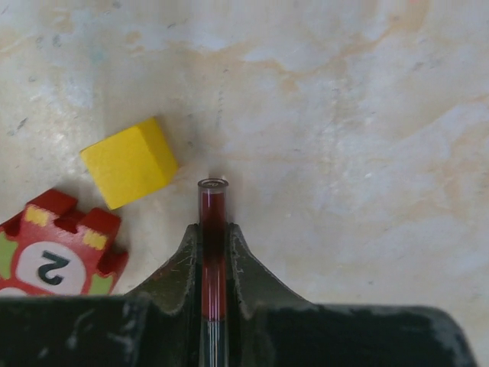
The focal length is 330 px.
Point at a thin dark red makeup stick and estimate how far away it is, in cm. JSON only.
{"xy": [212, 206], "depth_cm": 13.6}
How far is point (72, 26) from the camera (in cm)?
12.9
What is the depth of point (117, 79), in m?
0.135
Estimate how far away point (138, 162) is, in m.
0.120
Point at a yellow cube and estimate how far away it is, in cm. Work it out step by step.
Position in the image: (129, 160)
Edges: (95, 181), (169, 146)
Apparent size = sqrt((169 - 95)**2 + (181 - 146)**2) = 82 px
Actual size ~ 3.2 cm
Depth = focal length * actual size / apparent size = 330 * 3.2 / 82 = 12.9 cm
